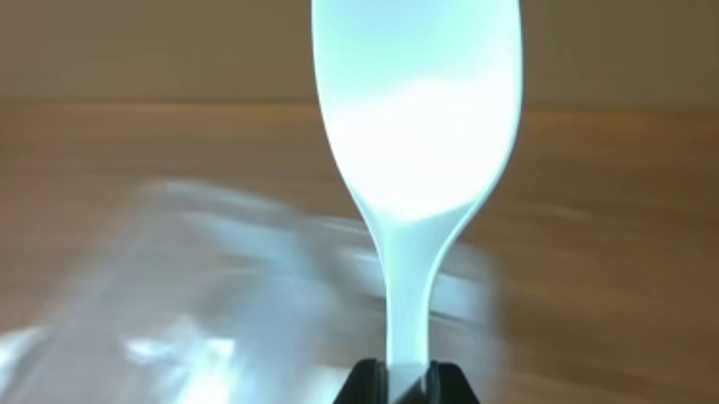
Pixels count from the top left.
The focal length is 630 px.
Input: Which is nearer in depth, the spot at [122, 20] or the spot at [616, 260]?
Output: The spot at [616, 260].
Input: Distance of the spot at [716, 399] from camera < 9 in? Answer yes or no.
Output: No.
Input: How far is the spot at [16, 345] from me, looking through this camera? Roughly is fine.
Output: Roughly 22 in.
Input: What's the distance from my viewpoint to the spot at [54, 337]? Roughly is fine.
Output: Roughly 22 in.
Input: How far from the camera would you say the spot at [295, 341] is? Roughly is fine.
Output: Roughly 19 in.
